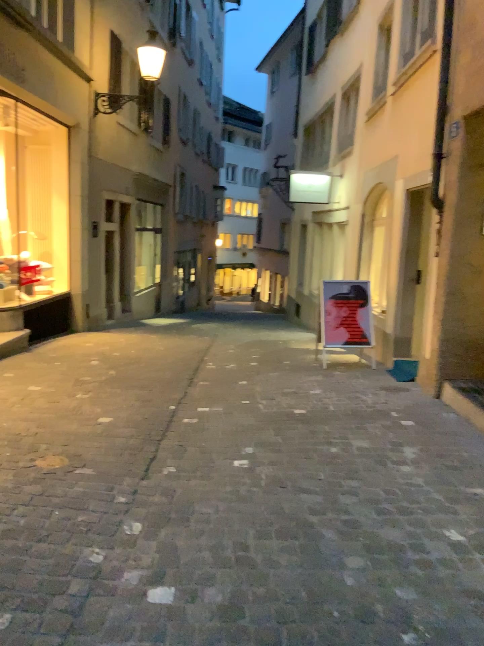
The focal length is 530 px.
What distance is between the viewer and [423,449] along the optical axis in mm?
3723

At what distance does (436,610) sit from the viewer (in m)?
2.03

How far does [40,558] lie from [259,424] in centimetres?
222

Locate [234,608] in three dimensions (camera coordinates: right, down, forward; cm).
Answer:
(-2, 110, 200)

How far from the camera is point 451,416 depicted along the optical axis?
4426 millimetres

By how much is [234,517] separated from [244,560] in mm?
388

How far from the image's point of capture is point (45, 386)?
493cm

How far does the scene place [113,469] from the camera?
3215 millimetres

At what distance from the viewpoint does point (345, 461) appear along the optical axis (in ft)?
11.4

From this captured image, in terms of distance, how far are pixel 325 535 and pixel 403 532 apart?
39cm

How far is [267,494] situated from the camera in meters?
2.98

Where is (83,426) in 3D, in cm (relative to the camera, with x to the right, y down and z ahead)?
(-117, 82, 394)

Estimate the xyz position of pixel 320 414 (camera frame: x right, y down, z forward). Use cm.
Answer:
(67, 83, 452)

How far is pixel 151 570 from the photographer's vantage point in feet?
7.31

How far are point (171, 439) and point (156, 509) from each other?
108cm

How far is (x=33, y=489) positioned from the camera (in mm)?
2869
